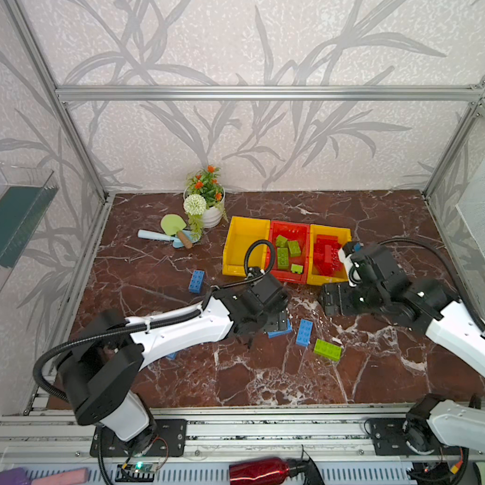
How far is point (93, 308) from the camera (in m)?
0.954
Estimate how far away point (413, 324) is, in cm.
53.2
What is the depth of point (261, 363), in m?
0.861
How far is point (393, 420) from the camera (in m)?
0.768
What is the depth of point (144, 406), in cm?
66.3
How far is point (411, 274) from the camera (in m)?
1.019
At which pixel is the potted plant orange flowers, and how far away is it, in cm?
(204, 200), 100.8 cm
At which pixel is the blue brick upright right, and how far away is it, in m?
(302, 339), 0.881 m
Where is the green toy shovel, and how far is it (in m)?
(172, 225), 1.135 m
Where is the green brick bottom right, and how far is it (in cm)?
(323, 348), 86.6 cm
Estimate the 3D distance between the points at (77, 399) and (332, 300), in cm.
47.3
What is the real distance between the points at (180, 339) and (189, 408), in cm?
38.7
